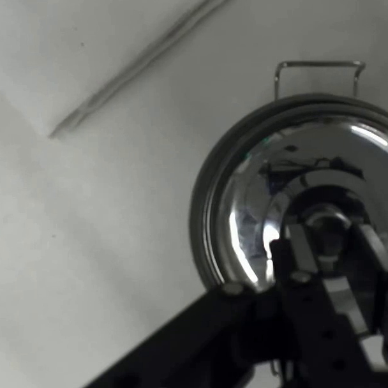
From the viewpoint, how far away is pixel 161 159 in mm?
217

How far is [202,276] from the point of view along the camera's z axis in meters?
0.196

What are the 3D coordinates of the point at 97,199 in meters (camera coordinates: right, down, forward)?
(-0.044, 0.003, 0.222)

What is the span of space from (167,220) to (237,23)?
0.306ft

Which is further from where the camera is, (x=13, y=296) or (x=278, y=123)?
(x=13, y=296)

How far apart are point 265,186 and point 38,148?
0.106 metres

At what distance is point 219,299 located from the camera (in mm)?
115

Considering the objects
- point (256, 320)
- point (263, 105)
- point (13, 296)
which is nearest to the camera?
point (256, 320)

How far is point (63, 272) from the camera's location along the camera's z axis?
22.8 centimetres

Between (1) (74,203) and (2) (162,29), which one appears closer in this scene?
(2) (162,29)

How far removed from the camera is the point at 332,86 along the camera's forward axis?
0.669 ft

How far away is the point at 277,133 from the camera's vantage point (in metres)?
0.185

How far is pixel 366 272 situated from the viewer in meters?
0.150

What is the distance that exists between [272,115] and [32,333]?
155 millimetres

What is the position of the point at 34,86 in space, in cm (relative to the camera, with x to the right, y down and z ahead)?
(-6.8, -4.6, 21.0)

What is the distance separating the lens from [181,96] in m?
0.212

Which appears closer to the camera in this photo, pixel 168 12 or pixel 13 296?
pixel 168 12

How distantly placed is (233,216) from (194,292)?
5.3cm

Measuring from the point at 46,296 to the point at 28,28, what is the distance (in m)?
0.120

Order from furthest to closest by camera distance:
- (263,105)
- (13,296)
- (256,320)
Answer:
(13,296), (263,105), (256,320)

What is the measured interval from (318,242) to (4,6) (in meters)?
0.161

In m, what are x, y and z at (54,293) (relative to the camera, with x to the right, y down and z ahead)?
(-0.066, 0.047, 0.230)

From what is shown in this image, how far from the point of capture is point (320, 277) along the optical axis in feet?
0.422
